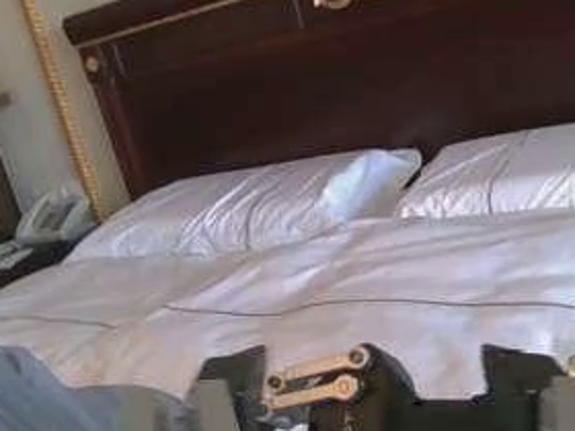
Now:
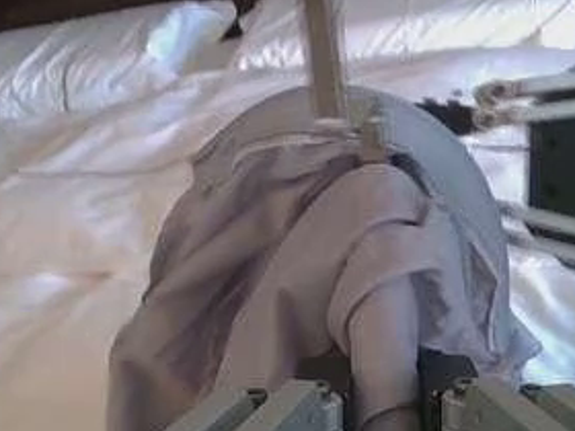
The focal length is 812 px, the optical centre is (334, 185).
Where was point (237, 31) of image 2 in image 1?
[415, 179]
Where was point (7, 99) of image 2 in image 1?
[198, 235]
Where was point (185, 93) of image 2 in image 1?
[337, 238]
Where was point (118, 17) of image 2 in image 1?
[309, 163]
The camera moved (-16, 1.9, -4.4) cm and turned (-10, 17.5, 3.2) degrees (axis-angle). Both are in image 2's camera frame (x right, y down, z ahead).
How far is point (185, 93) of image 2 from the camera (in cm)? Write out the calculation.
In image 1: (337, 238)
Lens distortion: small
Corrected for the turn = (337, 238) rotated by (10, -17.5, -3.2) degrees = (79, 101)
Disparity in x = 79 - 185 = -106 px
Pixels from centre = 79 - 334 = -255 px
Depth = (focal length · move right - pixels from centre · move ahead) / disparity = (812 · (-16) - (-255) · (-4.4)) / (-106) = (-12992 - 1122) / (-106) = -14114 / (-106) = 133.2 cm
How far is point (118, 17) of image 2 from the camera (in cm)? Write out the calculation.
In image 1: (309, 163)
Lens distortion: small
Corrected for the turn = (309, 163) rotated by (10, -17.5, -3.2) degrees = (41, 21)
Disparity in x = 41 - 118 = -77 px
Pixels from centre = 41 - 334 = -293 px
Depth = (focal length · move right - pixels from centre · move ahead) / disparity = (812 · (-16) - (-293) · (-4.4)) / (-77) = (-12992 - 1289.2) / (-77) = -14281.2 / (-77) = 185.5 cm
